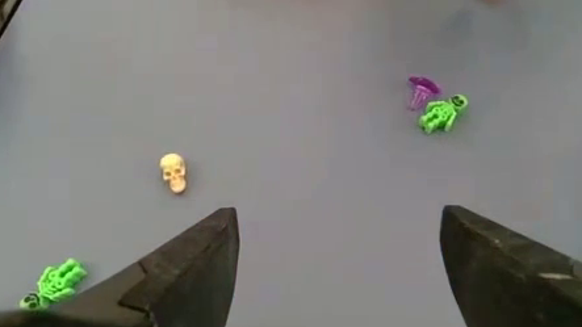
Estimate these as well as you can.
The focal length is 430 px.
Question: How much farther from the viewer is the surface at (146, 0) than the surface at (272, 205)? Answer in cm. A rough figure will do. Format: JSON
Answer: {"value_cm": 8}

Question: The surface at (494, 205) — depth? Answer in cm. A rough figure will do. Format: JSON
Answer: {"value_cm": 25}

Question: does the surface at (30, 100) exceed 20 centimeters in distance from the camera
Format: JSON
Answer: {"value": true}

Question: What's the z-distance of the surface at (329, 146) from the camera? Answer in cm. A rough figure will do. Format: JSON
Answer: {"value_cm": 28}

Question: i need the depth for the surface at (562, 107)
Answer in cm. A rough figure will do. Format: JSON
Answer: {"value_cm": 28}

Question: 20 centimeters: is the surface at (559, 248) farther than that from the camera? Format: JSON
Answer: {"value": true}

